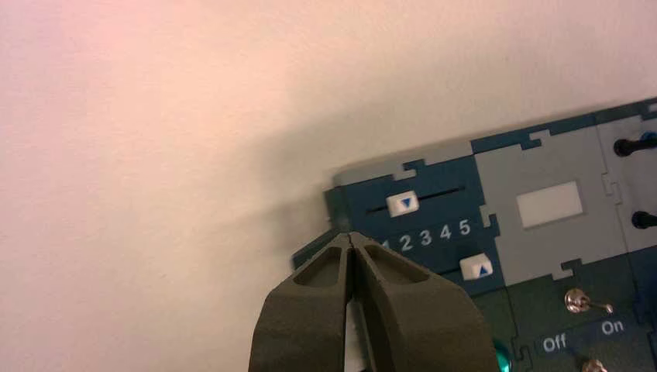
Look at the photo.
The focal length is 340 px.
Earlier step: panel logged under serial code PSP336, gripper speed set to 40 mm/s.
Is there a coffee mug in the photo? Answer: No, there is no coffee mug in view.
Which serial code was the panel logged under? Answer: PSP336
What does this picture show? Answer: A dark two-fingered gripper is over a pale surface beside a blue and grey panel with sliders, toggle switches and a blank white rectangle.
In this photo, does point (636, 85) lie less than 20 cm from the point the shot was taken from? Answer: No
